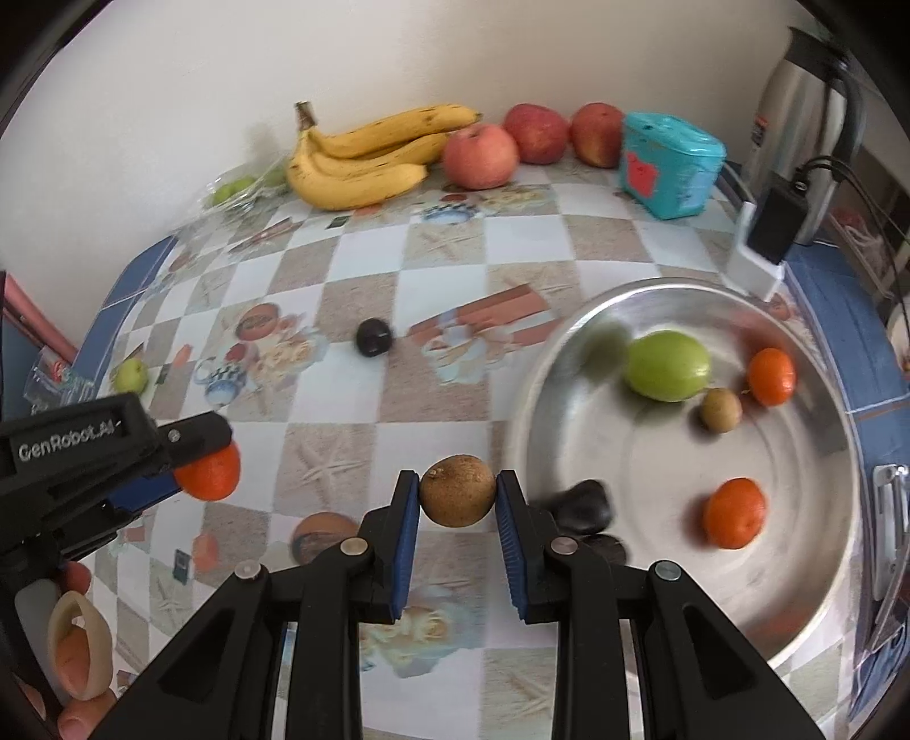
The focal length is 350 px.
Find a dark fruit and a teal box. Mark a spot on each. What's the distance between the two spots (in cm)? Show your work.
Dark fruit: at (373, 337), depth: about 21.2 cm
Teal box: at (671, 164), depth: about 19.8 cm
Difference in the image plane: about 27.3 cm
Depth difference = 21.2 - 19.8 = 1.4 cm
Straight-line distance = sqrt(difference in the image plane^2 + depth difference^2) = sqrt(27.3^2 + 1.4^2) = 27.3 cm
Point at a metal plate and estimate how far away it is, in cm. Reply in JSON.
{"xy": [654, 484], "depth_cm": 16.0}
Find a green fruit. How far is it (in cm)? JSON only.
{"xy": [668, 365], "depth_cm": 15.6}
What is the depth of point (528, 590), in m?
0.063
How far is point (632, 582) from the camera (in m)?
0.064
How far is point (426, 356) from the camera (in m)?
0.219
